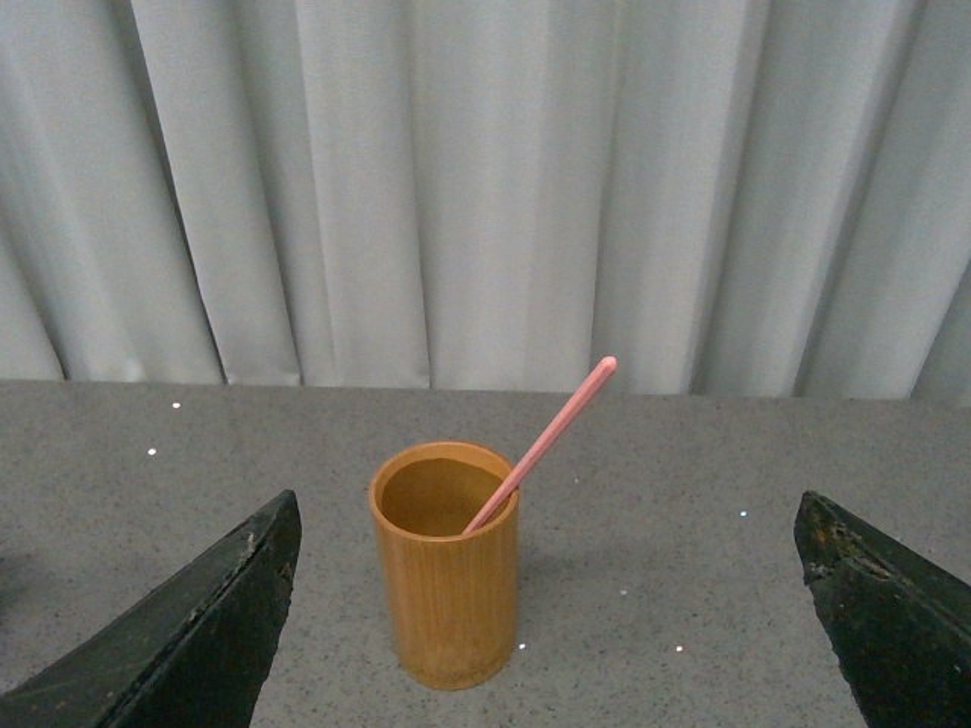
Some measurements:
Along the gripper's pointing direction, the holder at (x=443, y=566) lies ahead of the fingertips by 13.6 centimeters.
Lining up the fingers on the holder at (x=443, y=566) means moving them 2.9 centimeters to the left and 16.5 centimeters down.
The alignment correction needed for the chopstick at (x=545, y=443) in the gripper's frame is 2.1 centimeters to the right and 11.2 centimeters down.
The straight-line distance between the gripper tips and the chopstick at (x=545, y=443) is 20.2 centimeters.
